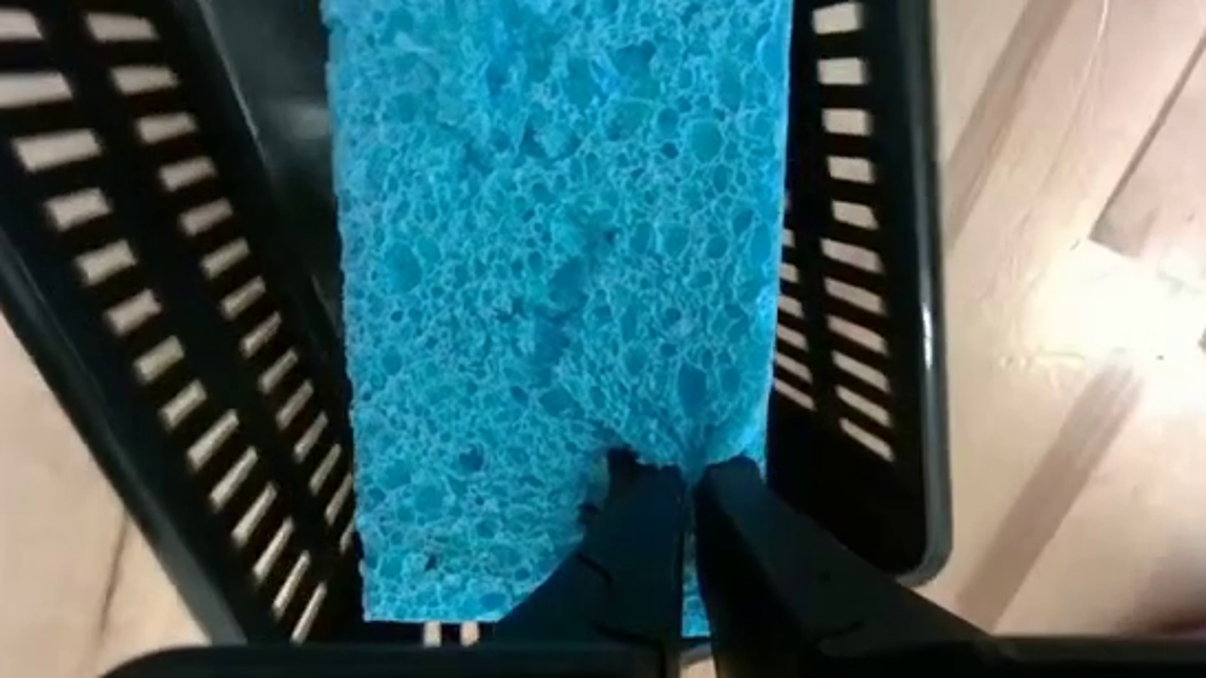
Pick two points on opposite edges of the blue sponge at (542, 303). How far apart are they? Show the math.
Real size ~ 6.1 cm
Endpoints: (343, 303), (776, 303)
Apparent size = 776 - 343 = 433 px
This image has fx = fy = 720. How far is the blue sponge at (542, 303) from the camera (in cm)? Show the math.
Distance from the camera = focal length * real size / apparent size = 720 * 6.1 / 433 = 10.1 cm
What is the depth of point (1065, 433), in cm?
20.2
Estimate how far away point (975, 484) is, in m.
0.203
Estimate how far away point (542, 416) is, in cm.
10.4
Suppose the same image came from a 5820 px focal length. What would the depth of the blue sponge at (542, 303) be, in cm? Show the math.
Distance from the camera = focal length * real size / apparent size = 5820 * 6.1 / 433 = 82.0 cm
